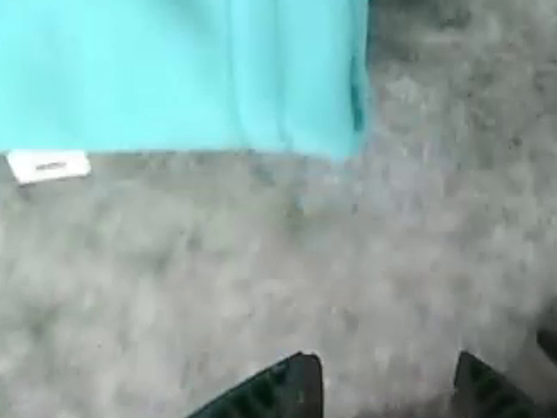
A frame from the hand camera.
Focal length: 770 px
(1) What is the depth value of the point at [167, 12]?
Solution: About 0.115 metres from the camera.
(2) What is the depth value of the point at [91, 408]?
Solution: About 0.184 metres from the camera.
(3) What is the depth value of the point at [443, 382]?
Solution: About 0.171 metres from the camera.
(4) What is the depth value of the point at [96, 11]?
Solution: About 0.117 metres from the camera.
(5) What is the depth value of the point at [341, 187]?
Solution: About 0.157 metres from the camera.
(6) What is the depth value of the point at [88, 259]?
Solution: About 0.170 metres from the camera.
